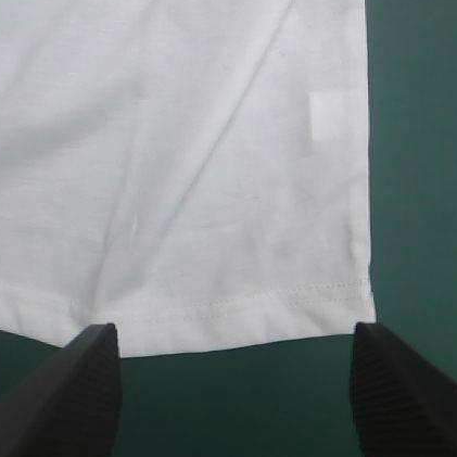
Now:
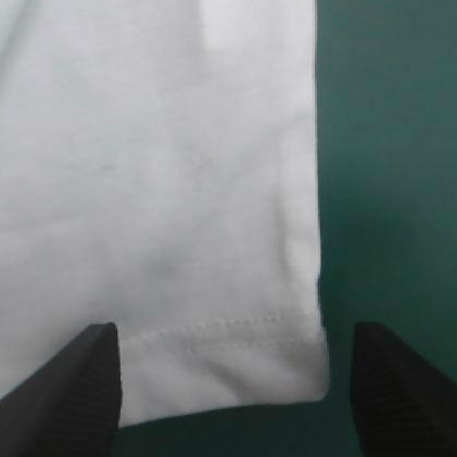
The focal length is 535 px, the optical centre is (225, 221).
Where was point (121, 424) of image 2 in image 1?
[249, 349]
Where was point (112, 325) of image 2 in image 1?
on the gripper
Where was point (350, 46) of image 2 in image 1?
[388, 141]
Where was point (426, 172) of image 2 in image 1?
[430, 209]
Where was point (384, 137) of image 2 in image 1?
[407, 189]
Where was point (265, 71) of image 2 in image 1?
[343, 151]
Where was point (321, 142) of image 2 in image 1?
[372, 190]
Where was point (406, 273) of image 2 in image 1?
[420, 268]
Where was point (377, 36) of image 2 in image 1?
[402, 136]
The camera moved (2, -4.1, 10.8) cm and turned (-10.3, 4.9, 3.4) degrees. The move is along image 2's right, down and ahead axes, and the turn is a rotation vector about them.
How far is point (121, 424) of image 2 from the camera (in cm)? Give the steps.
Same point in image 1: (249, 349)
Lens distortion: small
Without the rotation = (249, 349) rotated by (10.3, -4.9, -3.4) degrees = (208, 250)
Parallax in y = 250 − 424 = -174 px
Pixels from centre = 250 − 221 = 29 px
Depth = (focal length × move down − pixels from centre × move ahead) / parallax = (535 × (-4.1) − 29 × 10.8) / (-174) = (-2193.5 − 313.2) / (-174) = -2506.7 / (-174) = 14.4 cm
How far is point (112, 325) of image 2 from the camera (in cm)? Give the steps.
Same point in image 1: it moves with the camera, so can't triangulate
Estimated depth ≈ 11.8 cm
